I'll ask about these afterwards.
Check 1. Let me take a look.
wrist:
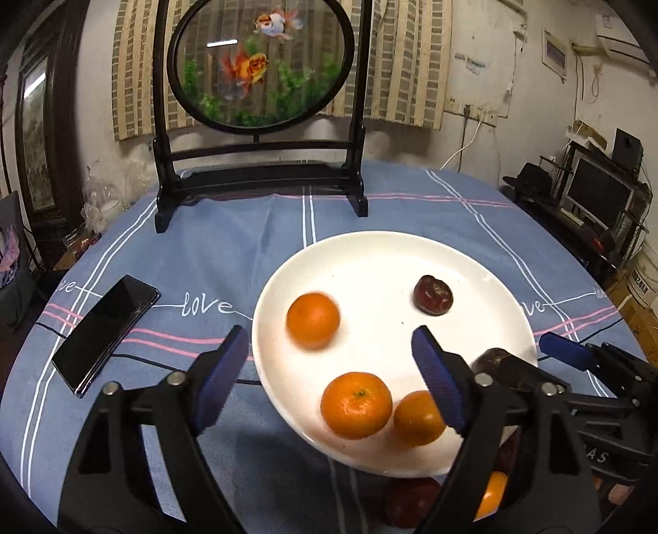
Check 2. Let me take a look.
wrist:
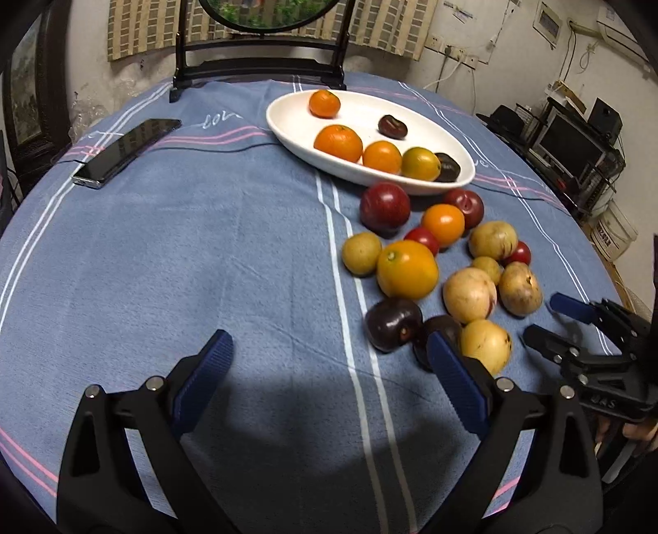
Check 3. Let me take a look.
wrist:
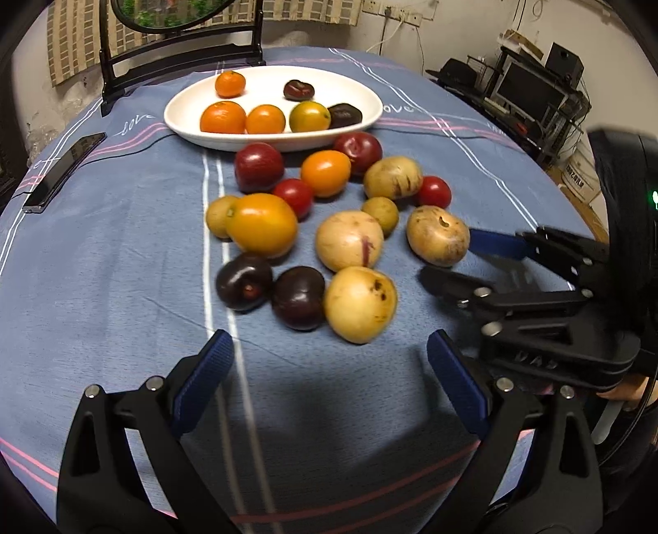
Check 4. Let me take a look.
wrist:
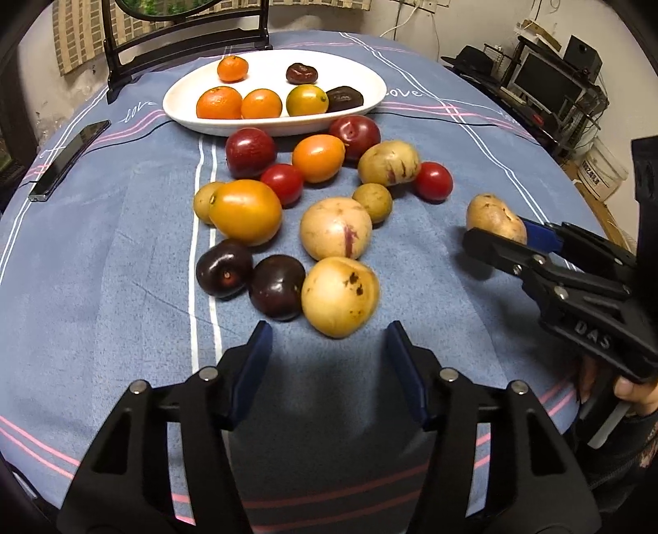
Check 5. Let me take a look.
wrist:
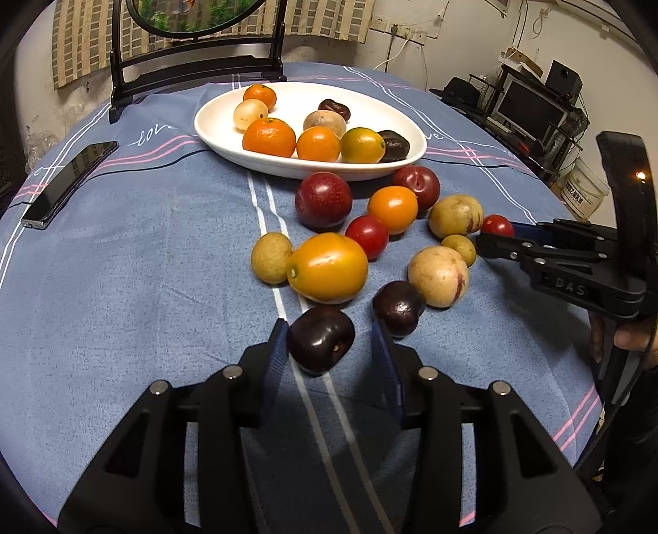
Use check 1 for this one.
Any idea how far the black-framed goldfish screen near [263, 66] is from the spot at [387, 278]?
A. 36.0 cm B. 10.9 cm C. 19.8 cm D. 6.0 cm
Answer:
A
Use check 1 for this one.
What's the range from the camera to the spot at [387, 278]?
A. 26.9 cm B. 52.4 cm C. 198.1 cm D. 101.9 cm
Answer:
A
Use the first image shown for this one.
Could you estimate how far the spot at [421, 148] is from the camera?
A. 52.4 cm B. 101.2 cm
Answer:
B
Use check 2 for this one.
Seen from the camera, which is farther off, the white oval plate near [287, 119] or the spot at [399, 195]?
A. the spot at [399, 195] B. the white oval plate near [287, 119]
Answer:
B
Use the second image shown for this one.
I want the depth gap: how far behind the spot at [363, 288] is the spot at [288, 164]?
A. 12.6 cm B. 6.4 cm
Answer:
B
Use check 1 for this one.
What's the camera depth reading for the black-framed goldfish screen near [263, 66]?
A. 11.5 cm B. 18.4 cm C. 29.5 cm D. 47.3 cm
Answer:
C
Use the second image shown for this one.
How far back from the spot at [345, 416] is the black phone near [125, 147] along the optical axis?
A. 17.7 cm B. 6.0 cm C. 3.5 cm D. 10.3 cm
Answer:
D
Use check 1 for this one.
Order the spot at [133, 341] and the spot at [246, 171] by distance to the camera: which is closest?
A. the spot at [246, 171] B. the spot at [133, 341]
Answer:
B
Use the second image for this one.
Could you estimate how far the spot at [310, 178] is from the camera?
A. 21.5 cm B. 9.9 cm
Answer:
A
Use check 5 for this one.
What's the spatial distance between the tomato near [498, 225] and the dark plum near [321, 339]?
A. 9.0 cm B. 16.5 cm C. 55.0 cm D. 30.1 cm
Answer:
B
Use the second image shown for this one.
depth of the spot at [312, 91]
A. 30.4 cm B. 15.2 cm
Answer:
A
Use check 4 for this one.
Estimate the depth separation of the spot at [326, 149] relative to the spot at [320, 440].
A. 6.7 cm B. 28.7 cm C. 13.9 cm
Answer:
A
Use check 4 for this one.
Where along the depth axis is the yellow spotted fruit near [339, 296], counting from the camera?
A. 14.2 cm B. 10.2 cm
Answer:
B
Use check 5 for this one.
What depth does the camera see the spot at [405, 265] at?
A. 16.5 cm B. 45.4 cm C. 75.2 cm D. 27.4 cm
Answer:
A
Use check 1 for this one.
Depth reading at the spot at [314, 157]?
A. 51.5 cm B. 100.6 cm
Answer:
B
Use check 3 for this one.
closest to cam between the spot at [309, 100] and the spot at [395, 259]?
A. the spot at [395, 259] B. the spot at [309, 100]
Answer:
A
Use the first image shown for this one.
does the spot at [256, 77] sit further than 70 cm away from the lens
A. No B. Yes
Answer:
A
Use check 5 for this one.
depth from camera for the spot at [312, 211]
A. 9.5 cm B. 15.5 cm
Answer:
B
